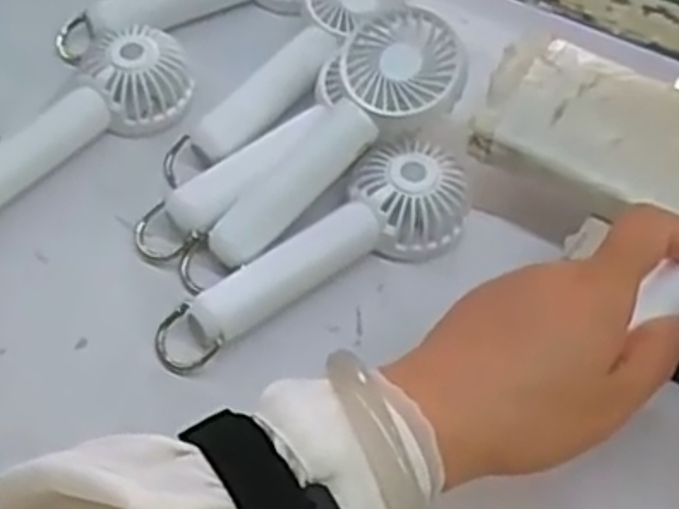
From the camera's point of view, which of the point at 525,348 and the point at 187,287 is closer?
the point at 525,348

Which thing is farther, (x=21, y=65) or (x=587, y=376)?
(x=21, y=65)

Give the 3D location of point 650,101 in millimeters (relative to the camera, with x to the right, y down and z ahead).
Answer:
(144, -71, 473)

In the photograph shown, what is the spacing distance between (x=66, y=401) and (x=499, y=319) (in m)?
0.191

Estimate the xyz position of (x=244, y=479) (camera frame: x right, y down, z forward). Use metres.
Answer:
(-0.030, 0.072, 0.322)

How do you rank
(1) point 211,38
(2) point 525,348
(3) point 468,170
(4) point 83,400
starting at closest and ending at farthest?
(2) point 525,348 < (4) point 83,400 < (3) point 468,170 < (1) point 211,38

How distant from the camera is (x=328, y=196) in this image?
1.568 feet

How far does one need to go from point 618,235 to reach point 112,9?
0.299 metres

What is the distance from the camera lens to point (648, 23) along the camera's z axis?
0.581 m

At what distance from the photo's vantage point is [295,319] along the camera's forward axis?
17.85 inches

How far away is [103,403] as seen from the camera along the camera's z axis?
0.431 meters

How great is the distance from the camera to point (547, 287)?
37.0 cm

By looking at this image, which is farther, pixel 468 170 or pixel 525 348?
pixel 468 170

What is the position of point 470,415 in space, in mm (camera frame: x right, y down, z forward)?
(43, 53, 336)

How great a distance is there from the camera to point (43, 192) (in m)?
0.484

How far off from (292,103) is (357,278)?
0.104 metres

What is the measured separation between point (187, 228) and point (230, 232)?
0.022m

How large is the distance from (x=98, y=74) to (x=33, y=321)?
13.1cm

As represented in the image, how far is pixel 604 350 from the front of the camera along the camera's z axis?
35.5 cm

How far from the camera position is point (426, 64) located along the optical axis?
46.0 cm

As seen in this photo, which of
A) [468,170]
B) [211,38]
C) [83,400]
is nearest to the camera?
[83,400]

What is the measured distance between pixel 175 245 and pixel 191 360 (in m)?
0.060

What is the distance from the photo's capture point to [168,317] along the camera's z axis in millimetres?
450
